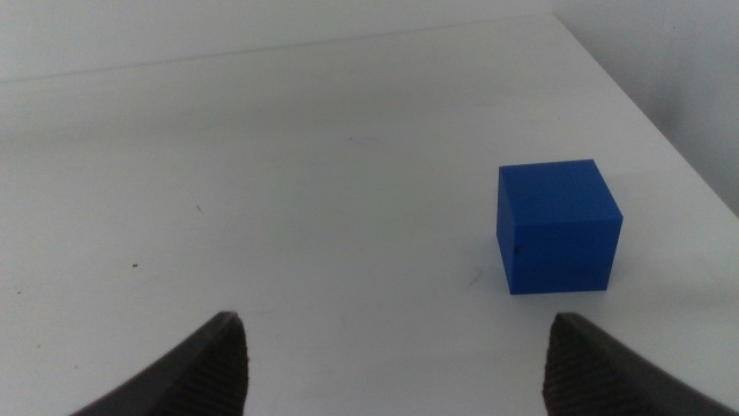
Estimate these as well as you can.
Would moving the gripper 56 mm in its pointing direction leave it still before the blue cube?
(A) No
(B) Yes
B
Left or right: where is the blue cube relative to the jaws?
(A) left
(B) right
B
